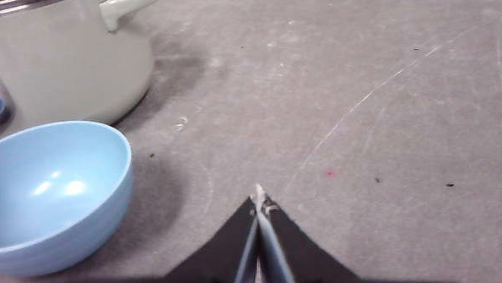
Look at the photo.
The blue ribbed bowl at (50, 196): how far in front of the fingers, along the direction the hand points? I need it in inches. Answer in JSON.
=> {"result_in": 5.4}
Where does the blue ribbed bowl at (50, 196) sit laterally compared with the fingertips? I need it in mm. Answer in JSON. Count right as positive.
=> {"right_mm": -159}
